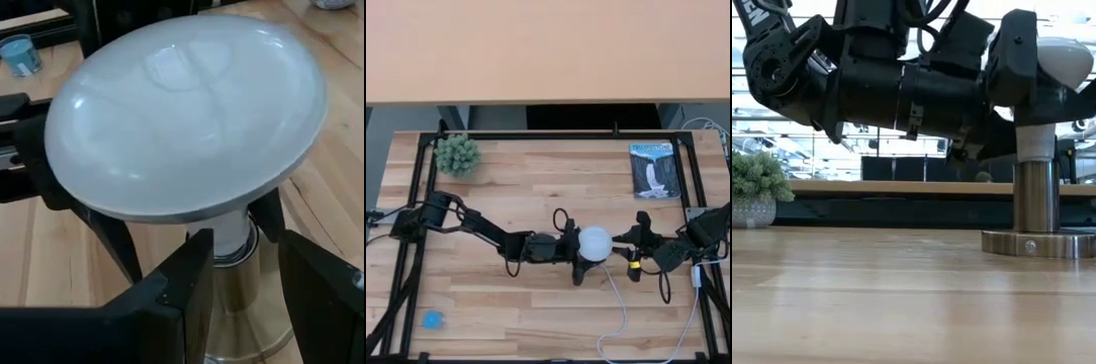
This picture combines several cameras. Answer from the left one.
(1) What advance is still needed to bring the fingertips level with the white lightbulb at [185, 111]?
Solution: 1.2 centimetres.
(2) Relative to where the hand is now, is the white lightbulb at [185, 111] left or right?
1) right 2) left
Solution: 2
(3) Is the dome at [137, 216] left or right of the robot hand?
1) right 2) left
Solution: 2
